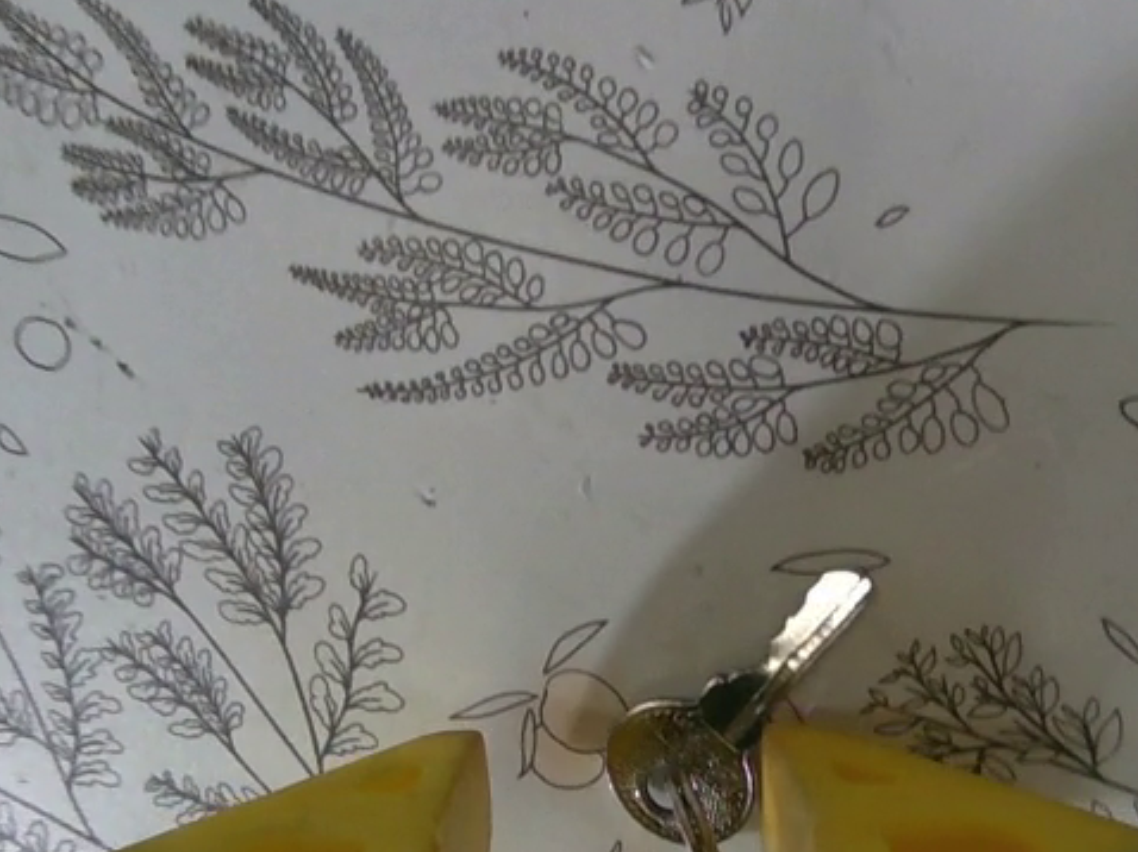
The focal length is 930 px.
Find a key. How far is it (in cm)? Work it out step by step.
Position in the image: (736, 705)
Edges: (717, 734), (845, 571)
Size in the image = √((845 − 717)² + (734 − 571)²) = 207 px
Real size ≈ 2.1 cm
Distance from the camera = focal length × real size / size in the image = 930 × 2.1 / 207 = 9.4 cm
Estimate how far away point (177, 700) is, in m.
0.102
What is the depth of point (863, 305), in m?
0.086
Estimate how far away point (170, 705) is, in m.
0.102
